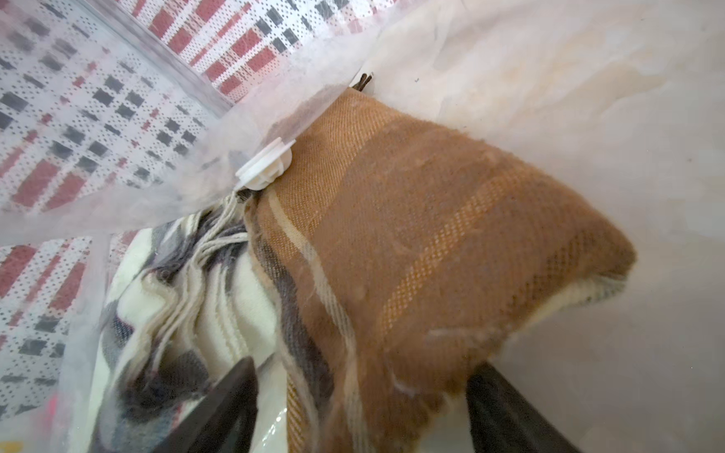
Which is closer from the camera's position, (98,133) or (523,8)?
(523,8)

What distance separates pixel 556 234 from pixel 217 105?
0.698 m

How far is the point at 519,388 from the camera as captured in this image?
118 millimetres

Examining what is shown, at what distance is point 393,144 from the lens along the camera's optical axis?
153 millimetres

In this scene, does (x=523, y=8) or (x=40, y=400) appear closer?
(x=523, y=8)

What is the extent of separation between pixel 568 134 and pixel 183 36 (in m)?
0.636

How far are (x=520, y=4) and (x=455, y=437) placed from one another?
0.283 m

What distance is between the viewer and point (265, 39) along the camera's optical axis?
1.568 ft

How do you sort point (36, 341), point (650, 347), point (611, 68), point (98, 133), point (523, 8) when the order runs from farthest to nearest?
point (98, 133) → point (36, 341) → point (523, 8) → point (611, 68) → point (650, 347)

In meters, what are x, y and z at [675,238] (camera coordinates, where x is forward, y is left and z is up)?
(0.111, -0.122, -0.004)

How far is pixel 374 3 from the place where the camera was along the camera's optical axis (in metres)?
0.395

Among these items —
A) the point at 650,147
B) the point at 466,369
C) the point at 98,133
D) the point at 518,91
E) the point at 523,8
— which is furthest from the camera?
the point at 98,133

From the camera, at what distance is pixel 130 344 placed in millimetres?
154

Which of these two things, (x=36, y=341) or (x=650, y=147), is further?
(x=36, y=341)

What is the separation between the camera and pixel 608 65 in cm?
15.8

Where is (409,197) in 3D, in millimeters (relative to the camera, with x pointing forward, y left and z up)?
(120, -20, 12)

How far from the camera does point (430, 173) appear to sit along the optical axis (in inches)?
4.72

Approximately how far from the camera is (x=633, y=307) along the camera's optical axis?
0.359 ft

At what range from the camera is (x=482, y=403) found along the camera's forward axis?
0.268ft

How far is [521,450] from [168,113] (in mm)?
699

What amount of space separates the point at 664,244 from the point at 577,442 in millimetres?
79

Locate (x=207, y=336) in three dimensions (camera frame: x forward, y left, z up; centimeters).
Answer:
(17.0, 9.6, -6.3)

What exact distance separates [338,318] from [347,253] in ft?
0.091
